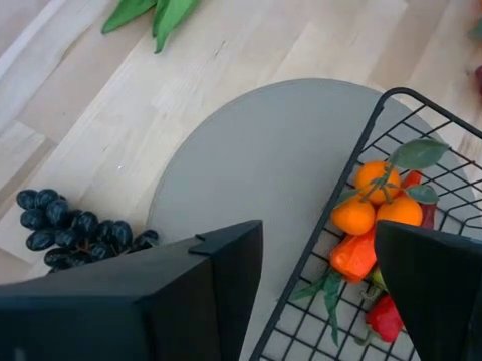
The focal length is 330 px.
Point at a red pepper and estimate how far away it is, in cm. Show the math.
Position in the image: (384, 321)
Endpoints: (368, 316), (399, 331)
Apparent span = √((399 - 368)² + (331 - 316)²) = 34 px
Actual span ≈ 3.4 cm
Depth = focal length · actual span / apparent span = 330 · 3.4 / 34 = 33.0 cm
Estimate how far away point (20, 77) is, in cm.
31.8
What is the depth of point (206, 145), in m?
0.345
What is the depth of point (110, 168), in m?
0.323
